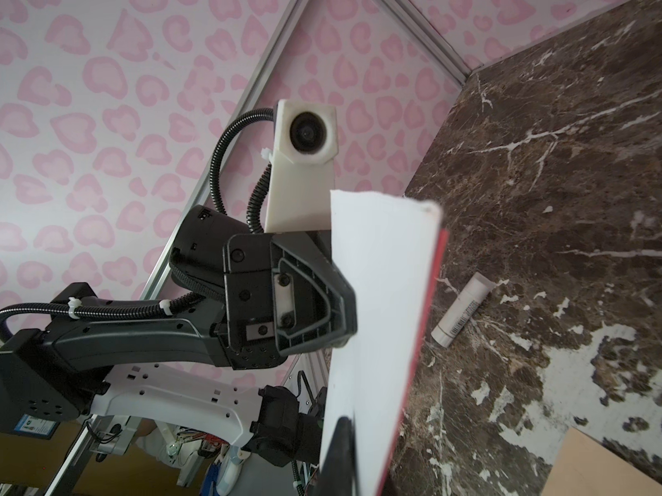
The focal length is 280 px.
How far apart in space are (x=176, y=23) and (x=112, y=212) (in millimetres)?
384

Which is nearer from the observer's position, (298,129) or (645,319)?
(298,129)

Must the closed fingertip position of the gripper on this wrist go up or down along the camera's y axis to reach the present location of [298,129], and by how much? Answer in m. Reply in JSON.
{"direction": "up", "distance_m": 0.114}

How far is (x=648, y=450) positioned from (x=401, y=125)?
0.68 meters

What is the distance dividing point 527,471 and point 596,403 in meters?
0.08

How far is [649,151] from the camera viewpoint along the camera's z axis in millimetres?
243

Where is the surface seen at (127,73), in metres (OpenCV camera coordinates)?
(-0.396, -0.323, 0.583)

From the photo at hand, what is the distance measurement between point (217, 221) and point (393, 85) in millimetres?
614

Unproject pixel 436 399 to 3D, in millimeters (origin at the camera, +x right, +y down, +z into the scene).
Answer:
(131, 175, 334)

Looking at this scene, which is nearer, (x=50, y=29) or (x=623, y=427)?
(x=623, y=427)

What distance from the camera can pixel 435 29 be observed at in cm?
62.8

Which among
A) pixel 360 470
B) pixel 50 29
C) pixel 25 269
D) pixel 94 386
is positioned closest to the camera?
pixel 360 470

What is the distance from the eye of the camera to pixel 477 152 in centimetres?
47.5

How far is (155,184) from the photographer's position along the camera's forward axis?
63.5cm

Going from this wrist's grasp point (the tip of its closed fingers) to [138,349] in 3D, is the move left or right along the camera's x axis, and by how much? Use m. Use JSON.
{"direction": "left", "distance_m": 0.199}

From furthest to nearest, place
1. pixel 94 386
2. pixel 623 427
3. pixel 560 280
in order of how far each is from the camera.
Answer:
pixel 94 386 > pixel 560 280 > pixel 623 427

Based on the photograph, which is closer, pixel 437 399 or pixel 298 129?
pixel 298 129

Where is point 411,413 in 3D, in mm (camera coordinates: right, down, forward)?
(107, 205, 360)

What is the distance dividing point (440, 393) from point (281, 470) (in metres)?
0.43

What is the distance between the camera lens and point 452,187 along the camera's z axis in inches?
19.55

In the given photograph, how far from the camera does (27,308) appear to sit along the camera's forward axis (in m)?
0.33

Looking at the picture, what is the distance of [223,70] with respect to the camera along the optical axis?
60.8 centimetres

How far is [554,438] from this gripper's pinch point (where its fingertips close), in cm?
24.1

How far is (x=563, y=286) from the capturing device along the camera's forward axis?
0.26 meters

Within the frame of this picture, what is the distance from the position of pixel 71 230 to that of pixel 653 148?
3.050 ft

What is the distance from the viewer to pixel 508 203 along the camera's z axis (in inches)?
14.36

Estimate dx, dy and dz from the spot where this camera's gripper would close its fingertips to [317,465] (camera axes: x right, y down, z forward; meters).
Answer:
(-0.025, 0.279, 0.360)
